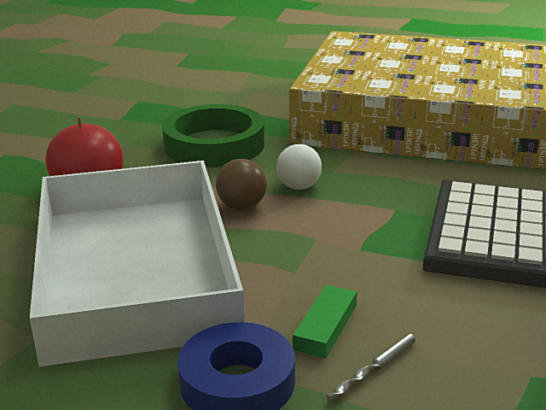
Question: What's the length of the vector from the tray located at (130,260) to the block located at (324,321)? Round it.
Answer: 0.17 m

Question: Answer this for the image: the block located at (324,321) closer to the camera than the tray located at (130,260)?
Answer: yes

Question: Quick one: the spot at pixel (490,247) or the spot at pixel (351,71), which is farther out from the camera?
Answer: the spot at pixel (351,71)

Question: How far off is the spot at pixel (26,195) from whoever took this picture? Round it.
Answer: 0.73 m

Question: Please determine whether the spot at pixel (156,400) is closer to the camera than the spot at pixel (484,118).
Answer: yes

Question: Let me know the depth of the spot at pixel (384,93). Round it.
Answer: 0.77 m

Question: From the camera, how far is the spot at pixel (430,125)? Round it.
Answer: 0.76 m

